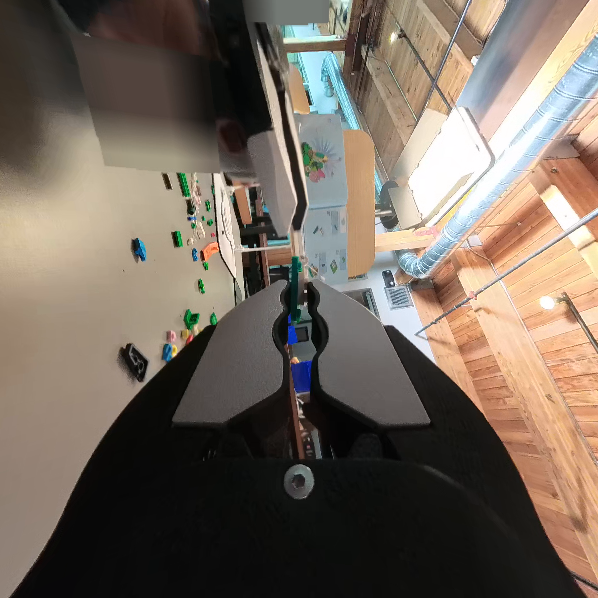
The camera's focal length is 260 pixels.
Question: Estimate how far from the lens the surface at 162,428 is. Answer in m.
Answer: From the lens, the surface at 162,428 is about 0.062m away.

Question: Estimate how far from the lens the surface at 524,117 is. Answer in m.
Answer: From the lens, the surface at 524,117 is about 2.032m away.

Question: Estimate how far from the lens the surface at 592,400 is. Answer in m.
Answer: From the lens, the surface at 592,400 is about 2.330m away.

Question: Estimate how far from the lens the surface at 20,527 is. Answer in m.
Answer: From the lens, the surface at 20,527 is about 0.092m away.

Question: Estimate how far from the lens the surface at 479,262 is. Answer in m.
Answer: From the lens, the surface at 479,262 is about 3.194m away.

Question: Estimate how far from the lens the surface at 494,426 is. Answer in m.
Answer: From the lens, the surface at 494,426 is about 3.514m away.

